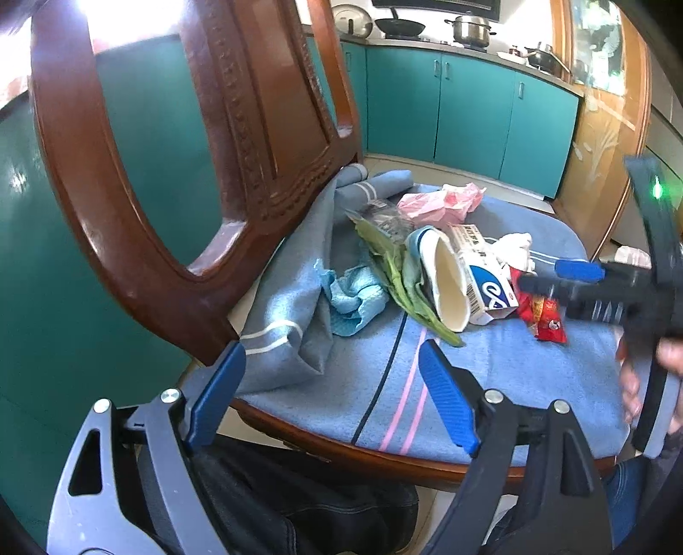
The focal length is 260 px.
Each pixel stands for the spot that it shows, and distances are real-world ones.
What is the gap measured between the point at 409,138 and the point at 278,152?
4.702 feet

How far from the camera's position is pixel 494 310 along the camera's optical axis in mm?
203

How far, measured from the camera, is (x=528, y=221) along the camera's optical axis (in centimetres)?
31.0

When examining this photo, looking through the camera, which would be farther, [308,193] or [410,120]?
[410,120]

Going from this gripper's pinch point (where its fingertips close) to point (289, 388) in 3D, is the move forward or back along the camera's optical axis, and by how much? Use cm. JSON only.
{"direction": "forward", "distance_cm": 5.1}

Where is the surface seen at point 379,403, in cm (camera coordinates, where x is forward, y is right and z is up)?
(17.1, 3.5, -9.3)

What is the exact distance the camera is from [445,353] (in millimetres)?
199

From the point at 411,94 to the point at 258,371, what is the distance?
153.7 centimetres

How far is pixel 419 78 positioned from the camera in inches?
42.09

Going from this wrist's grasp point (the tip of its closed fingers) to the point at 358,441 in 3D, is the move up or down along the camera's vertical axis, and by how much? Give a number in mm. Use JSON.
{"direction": "down", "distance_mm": 78}

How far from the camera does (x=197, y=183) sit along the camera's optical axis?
556 millimetres

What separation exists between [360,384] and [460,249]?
176 millimetres

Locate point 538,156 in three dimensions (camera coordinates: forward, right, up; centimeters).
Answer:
(103.6, 119.9, 68.3)

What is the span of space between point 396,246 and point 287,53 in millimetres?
229

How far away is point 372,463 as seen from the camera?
5.96 inches

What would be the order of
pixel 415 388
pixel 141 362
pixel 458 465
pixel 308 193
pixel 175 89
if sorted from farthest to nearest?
pixel 141 362 > pixel 175 89 > pixel 308 193 > pixel 415 388 > pixel 458 465

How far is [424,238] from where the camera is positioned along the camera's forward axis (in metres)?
0.191

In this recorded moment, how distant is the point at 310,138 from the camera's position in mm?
259

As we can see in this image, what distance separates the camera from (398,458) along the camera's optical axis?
14.3 cm

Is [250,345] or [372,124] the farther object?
[372,124]

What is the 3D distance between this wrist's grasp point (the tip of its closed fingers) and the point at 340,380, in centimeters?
7.4

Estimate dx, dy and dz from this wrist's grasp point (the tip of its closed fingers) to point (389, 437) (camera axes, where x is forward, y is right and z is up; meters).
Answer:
(0.017, 0.040, -0.074)

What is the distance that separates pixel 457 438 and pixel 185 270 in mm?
157

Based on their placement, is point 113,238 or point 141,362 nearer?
point 113,238

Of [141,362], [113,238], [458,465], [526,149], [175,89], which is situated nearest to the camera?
[113,238]

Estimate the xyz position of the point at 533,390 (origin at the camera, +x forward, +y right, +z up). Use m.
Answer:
(0.156, 0.173, -0.098)

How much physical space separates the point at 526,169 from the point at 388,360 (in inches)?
63.20
